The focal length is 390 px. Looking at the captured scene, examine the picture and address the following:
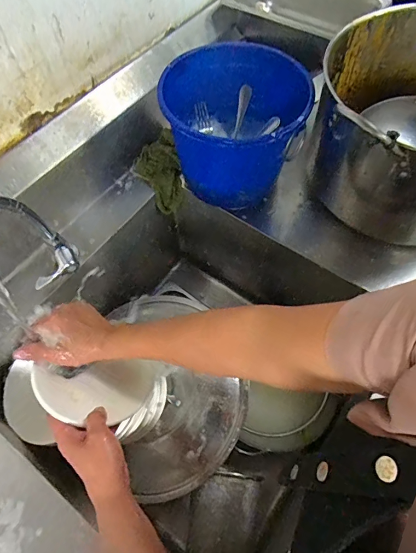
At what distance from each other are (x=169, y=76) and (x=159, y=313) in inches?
15.50

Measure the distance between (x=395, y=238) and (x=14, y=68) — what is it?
66.2 cm

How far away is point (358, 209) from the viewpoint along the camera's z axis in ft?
2.295

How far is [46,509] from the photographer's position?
0.447m

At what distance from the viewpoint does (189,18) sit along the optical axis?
26.79 inches

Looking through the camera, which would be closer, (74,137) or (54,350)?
(54,350)

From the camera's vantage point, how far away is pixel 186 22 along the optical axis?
67.2 centimetres

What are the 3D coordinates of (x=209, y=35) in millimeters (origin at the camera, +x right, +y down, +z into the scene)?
(3, -445, 714)

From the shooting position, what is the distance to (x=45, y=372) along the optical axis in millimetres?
476

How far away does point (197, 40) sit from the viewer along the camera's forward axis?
698 millimetres

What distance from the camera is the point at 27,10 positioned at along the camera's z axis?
468 millimetres

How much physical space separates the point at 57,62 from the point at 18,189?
183 mm

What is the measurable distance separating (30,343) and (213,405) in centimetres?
29.4

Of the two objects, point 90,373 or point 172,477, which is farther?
point 172,477

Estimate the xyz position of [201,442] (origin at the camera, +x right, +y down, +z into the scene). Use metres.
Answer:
(-0.010, 0.261, 0.605)

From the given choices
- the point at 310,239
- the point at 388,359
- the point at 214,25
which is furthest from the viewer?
the point at 214,25

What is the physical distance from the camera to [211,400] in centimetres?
61.8

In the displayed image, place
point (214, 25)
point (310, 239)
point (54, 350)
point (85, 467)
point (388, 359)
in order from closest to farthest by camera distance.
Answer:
point (388, 359) → point (85, 467) → point (54, 350) → point (310, 239) → point (214, 25)

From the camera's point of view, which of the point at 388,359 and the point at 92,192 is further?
the point at 92,192

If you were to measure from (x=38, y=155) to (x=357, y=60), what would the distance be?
516 mm

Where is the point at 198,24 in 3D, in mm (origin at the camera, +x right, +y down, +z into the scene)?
(-17, -448, 686)

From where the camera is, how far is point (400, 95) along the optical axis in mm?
665

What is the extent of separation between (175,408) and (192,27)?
0.656m
